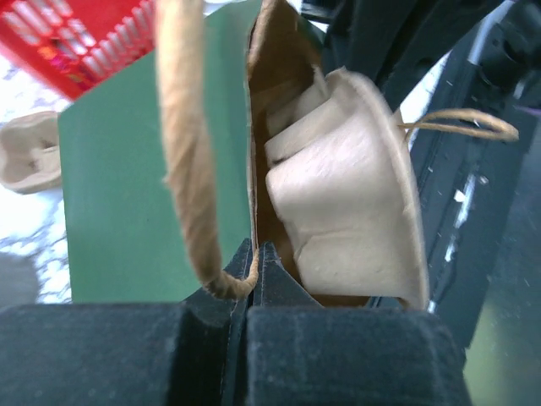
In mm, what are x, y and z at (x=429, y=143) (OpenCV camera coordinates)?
(237, -96, 496)

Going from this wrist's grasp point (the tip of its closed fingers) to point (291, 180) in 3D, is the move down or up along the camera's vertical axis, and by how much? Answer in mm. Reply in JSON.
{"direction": "up", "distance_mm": 29}

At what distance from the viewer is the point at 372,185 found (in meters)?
0.117

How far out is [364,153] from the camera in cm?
11.8

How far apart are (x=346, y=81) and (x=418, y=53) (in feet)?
0.104

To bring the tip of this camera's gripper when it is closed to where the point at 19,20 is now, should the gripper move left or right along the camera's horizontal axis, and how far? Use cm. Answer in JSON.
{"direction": "left", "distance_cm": 23.7}

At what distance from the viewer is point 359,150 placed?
0.390 ft

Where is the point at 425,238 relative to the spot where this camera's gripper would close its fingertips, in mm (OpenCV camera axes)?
(218, 25, 307)

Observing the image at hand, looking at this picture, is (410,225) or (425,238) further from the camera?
(425,238)

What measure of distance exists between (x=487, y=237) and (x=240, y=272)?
1.530 feet

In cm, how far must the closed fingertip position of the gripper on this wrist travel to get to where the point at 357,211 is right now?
4.9

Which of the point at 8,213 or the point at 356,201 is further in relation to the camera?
the point at 8,213

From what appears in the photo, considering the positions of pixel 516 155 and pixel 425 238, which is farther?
pixel 516 155

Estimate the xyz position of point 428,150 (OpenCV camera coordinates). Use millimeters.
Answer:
(234, -85, 493)

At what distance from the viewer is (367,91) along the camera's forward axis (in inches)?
5.10

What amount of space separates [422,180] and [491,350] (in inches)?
9.34

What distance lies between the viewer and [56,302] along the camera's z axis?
43.4cm

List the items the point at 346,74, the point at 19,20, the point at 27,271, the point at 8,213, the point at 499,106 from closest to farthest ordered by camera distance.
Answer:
the point at 346,74 → the point at 19,20 → the point at 27,271 → the point at 8,213 → the point at 499,106

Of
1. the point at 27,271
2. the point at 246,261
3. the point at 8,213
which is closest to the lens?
the point at 246,261

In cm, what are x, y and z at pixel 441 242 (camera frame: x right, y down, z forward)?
(23.3, 4.9, 45.3)

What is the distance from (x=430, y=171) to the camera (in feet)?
1.588

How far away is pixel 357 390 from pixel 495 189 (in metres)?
0.545

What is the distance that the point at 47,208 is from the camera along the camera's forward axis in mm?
469

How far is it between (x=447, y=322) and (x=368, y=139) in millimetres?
400

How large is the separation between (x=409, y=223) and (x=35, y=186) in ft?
1.517

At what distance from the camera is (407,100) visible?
0.516 metres

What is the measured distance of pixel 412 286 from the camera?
12.7 centimetres
